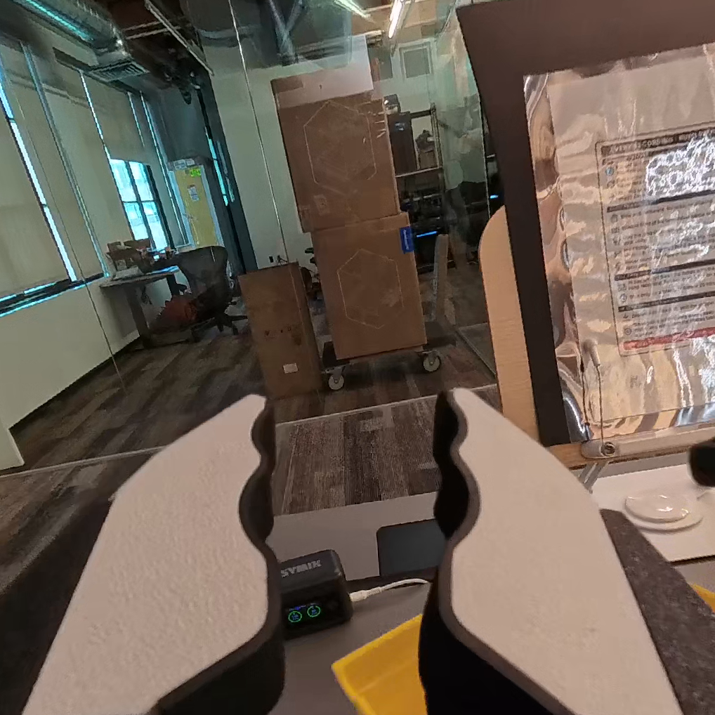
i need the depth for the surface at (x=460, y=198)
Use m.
About 4.394 m.
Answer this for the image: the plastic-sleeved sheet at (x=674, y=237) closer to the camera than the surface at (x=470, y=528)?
No.
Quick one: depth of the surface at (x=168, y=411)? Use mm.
About 3759 mm.
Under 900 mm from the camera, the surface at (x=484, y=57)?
Yes.
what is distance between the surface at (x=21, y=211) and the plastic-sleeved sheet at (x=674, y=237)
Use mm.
About 5435 mm.
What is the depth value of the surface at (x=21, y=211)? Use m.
About 4.893 m.
